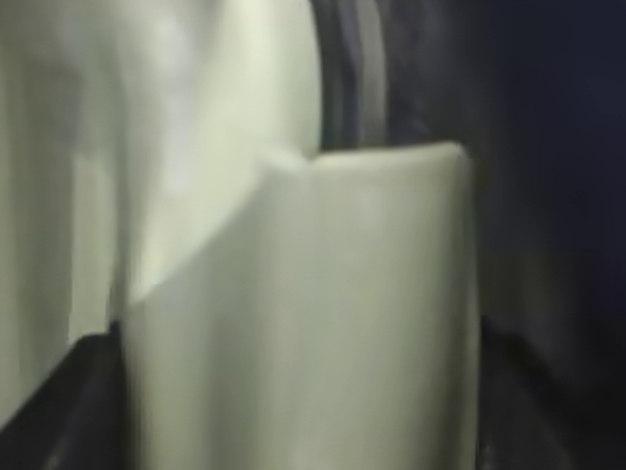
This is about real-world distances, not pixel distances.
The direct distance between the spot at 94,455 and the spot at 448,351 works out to 1.4 in.
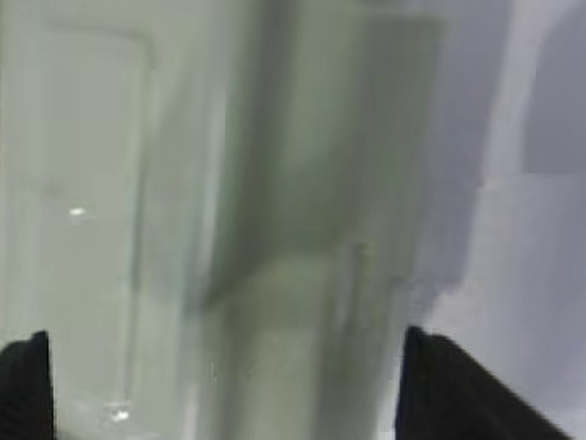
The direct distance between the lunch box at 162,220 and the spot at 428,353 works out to 2.0 in.
